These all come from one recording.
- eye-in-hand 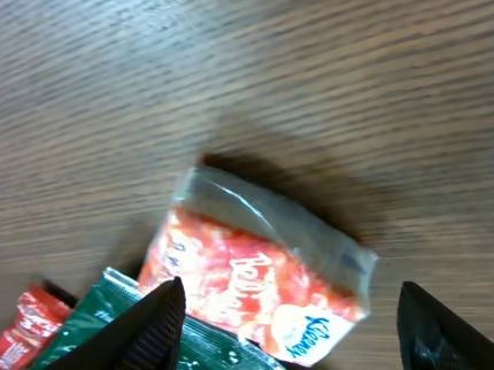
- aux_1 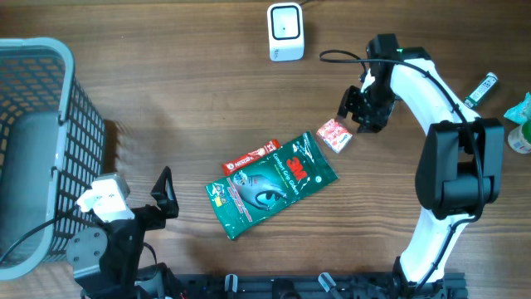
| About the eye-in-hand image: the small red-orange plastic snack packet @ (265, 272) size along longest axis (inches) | 2.7 |
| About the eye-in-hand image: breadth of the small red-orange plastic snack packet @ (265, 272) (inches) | 1.9 |
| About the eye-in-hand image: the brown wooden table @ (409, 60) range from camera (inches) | 3.8 |
